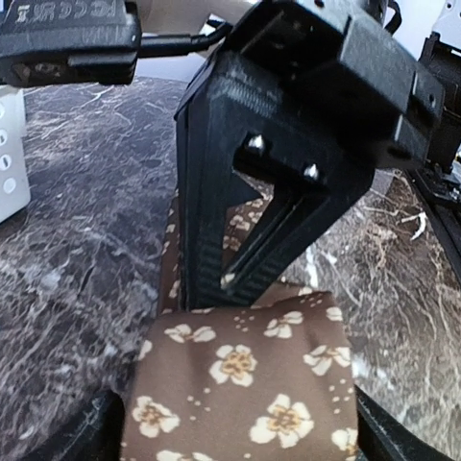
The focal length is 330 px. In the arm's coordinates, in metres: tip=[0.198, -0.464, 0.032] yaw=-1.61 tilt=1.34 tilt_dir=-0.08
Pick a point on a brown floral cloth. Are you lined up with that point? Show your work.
Brown floral cloth: at (236, 383)
Where the gripper would land if lowered straight down: (229, 406)
Offset right in the image: about -0.003 m
Offset up in the image: about -0.007 m (as if seen from straight overhead; perspective puts the point's pixel above the landing spot)
Image right, in the arm's axes = (cos(yaw), sin(yaw)) = (cos(-1.61), sin(-1.61)) = (-0.039, -0.999)
Image up, in the arm's axes = (-sin(yaw), cos(yaw)) = (0.999, -0.039)
Move = offset right * image right + offset up * image up = -0.003 * (-0.039, -0.999) + (-0.007) * (0.999, -0.039) = (-0.007, 0.003) m
Goal = tip + move = (0.198, -0.464) + (-0.007, 0.003) = (0.191, -0.461) m
Length of the move = sqrt((-0.007)^2 + 0.003^2) = 0.008 m
Lined up (within 0.02 m)? 0.008 < 0.02, so yes
